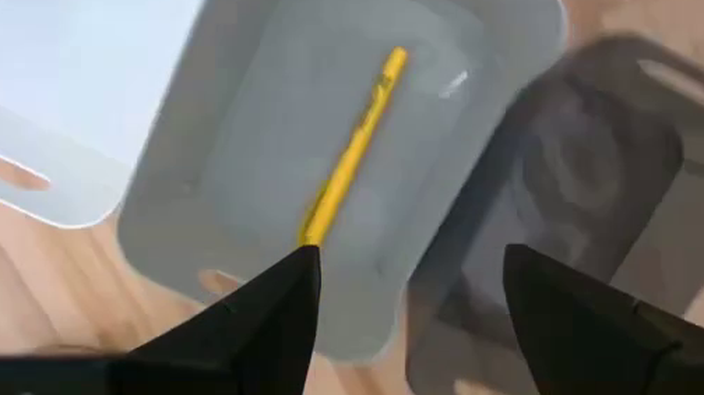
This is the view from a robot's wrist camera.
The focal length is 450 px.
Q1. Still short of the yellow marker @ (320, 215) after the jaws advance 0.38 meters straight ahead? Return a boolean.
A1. False

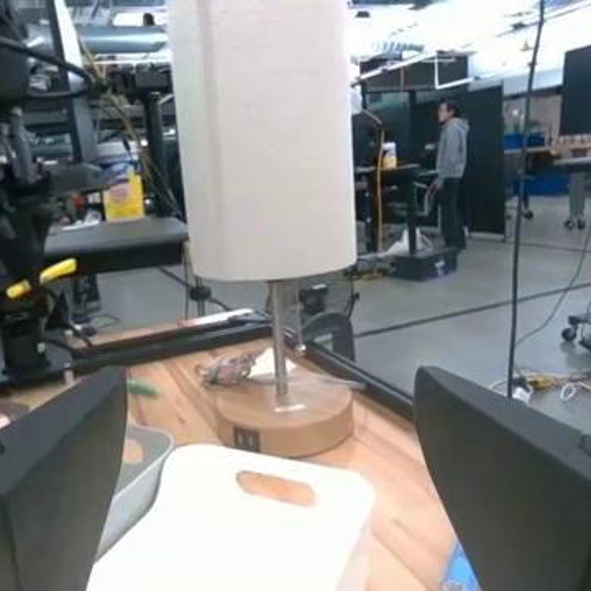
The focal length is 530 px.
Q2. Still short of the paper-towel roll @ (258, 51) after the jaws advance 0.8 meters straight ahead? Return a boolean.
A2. False

